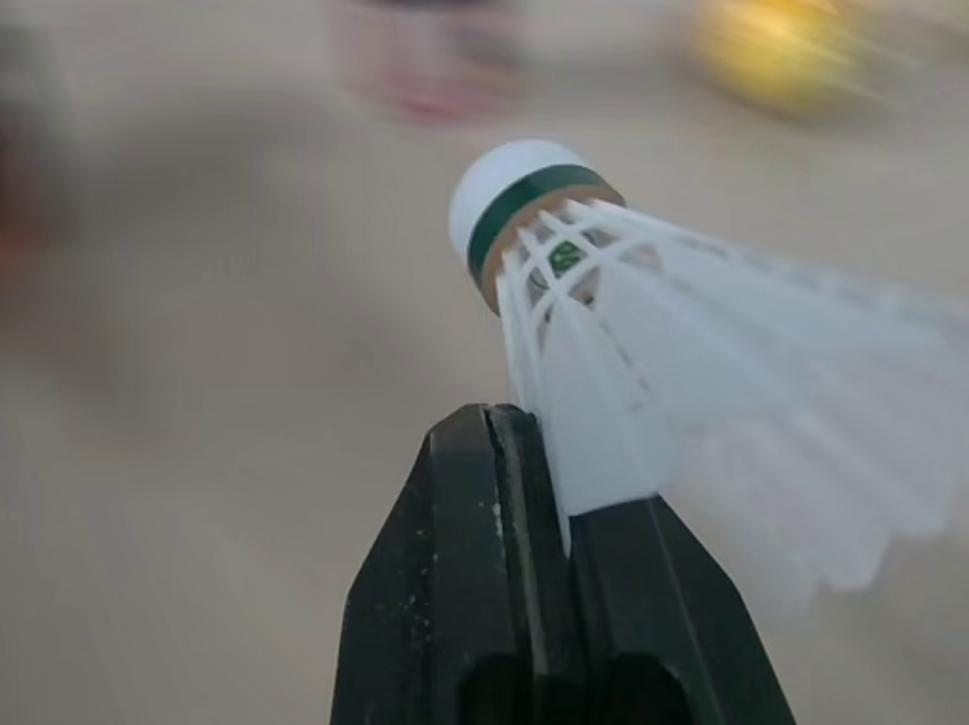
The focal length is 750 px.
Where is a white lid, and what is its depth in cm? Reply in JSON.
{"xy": [511, 162], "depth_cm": 11.9}
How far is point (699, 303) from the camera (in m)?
0.09
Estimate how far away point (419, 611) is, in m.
0.06
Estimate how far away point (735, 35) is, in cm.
30.4
